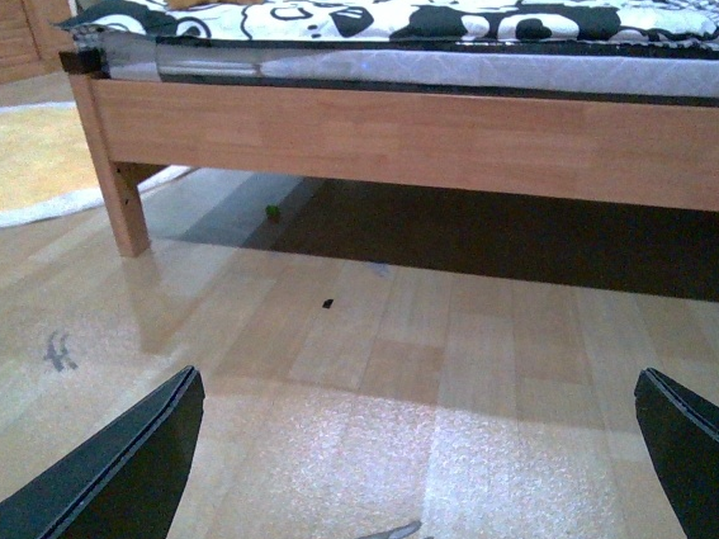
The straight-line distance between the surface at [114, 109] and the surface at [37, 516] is one hundred twelve centimetres.
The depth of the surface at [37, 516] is six centimetres.
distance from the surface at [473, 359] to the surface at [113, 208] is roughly eighty-four centimetres
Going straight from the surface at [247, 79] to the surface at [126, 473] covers ninety-seven centimetres.
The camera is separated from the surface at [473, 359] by eighty-seven centimetres.
